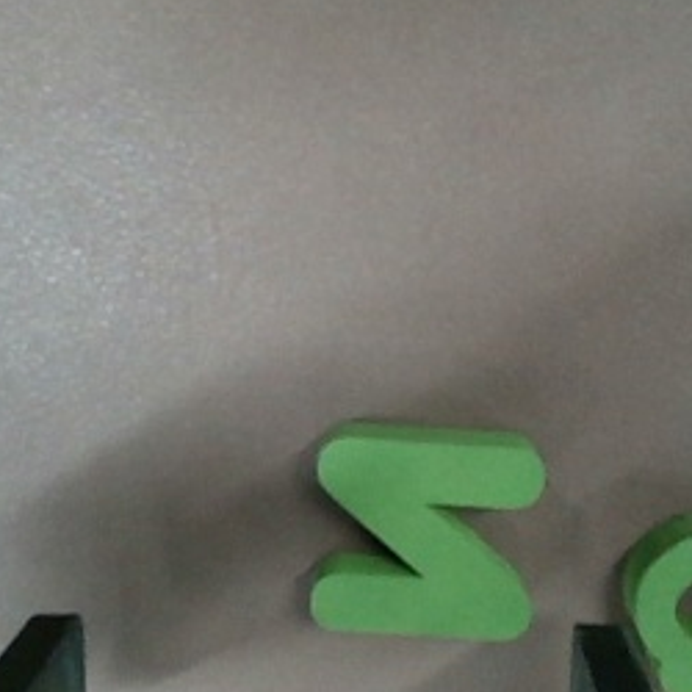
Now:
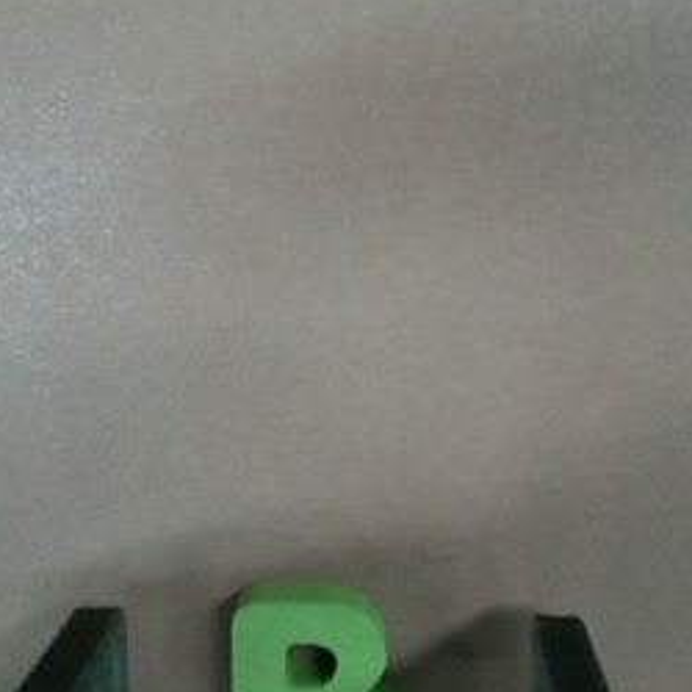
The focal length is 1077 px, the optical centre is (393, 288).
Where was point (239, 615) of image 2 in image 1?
out of view
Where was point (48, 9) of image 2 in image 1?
out of view
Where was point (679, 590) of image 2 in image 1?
out of view
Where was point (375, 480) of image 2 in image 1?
out of view
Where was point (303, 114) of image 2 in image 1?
out of view
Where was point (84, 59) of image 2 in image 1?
out of view
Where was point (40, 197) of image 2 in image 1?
out of view
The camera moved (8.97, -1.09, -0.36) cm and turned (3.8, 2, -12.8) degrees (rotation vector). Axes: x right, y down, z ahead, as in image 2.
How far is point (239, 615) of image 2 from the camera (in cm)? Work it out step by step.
Same point in image 1: out of view, so can't triangulate
Depth by eye ≈ 15.2 cm
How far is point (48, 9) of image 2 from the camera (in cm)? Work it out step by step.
Same point in image 1: out of view, so can't triangulate
Depth by eye ≈ 15.0 cm
